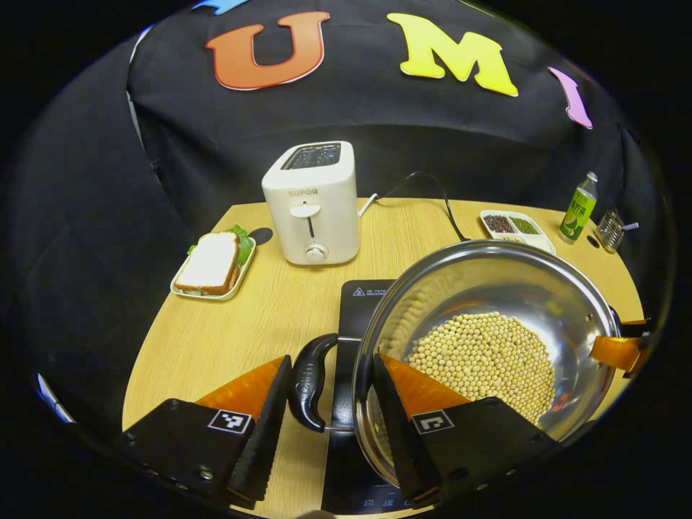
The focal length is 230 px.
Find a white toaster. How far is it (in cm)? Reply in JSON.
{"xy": [309, 181], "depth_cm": 23.9}
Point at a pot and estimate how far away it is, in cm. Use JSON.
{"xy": [482, 276], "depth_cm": 19.3}
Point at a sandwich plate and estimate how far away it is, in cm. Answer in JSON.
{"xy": [226, 296], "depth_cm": 28.9}
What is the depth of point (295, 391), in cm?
11.6
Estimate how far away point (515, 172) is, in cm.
45.4
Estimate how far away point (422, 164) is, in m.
0.480
